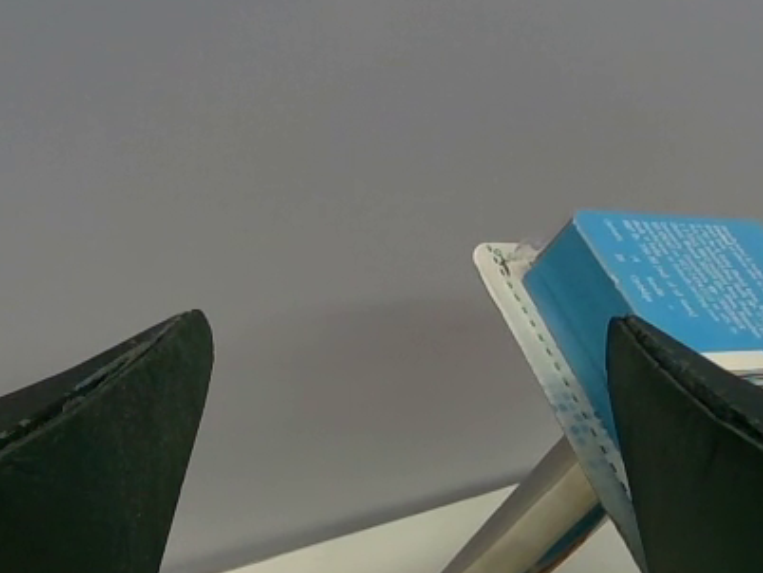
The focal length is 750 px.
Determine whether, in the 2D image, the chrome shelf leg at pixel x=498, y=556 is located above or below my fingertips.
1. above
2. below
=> 2
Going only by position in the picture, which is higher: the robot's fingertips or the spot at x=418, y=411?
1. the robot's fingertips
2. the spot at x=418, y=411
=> 1
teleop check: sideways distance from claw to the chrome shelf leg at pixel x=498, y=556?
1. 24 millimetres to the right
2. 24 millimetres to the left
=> 1
